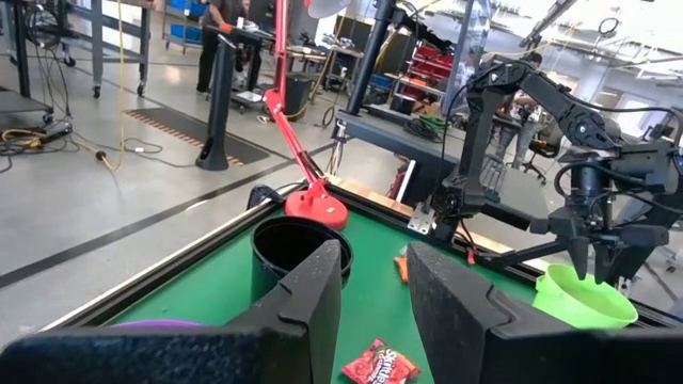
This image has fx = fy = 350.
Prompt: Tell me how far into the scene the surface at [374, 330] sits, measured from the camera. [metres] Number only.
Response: 0.53

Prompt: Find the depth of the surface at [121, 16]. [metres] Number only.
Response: 3.37

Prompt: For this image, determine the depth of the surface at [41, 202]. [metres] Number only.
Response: 1.89

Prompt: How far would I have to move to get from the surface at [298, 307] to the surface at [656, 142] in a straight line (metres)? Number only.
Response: 0.63

